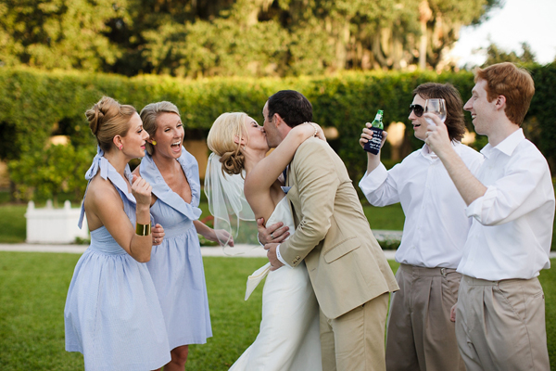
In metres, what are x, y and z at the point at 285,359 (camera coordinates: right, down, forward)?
(0.05, 1.07, 2.85)

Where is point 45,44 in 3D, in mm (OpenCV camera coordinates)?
(-11955, -7230, 23859)

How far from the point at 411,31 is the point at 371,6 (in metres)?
2.87

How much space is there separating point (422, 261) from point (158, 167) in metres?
2.11

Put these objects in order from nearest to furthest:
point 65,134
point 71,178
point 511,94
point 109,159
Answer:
point 511,94
point 109,159
point 71,178
point 65,134

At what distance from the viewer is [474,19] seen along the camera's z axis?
1010 inches

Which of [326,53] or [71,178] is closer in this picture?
[71,178]

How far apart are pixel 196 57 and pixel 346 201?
65.7 ft

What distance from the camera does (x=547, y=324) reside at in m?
6.03

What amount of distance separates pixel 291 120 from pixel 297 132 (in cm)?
16

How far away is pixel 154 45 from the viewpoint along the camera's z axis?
22.4 meters

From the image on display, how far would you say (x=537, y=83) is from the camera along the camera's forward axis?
14422 millimetres

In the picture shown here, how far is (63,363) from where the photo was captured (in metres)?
5.09

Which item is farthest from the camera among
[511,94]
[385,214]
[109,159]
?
[385,214]

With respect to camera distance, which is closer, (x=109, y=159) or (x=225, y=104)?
(x=109, y=159)

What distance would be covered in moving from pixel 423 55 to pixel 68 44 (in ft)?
60.2

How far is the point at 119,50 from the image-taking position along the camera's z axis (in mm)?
25016

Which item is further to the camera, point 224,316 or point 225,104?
point 225,104

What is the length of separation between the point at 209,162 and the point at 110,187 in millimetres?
815

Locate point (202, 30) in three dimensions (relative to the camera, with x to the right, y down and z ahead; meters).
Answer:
(-3.44, -7.08, 21.12)

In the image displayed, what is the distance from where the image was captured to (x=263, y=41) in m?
21.5

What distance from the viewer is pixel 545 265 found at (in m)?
2.50

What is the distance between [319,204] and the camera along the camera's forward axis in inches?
101
